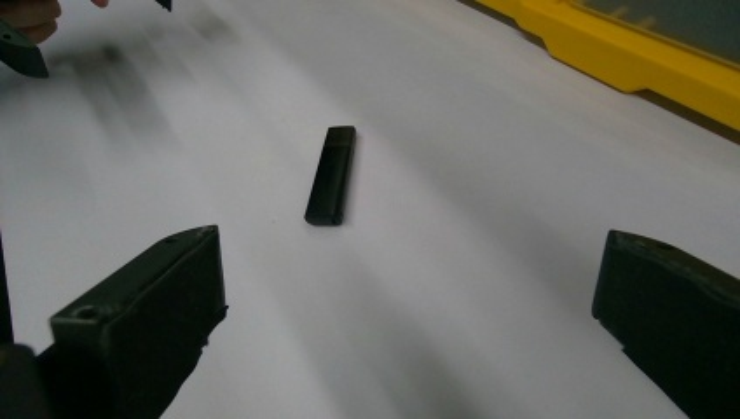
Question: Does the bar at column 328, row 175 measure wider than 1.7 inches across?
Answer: No.

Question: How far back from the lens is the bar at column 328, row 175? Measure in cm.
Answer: 19.5

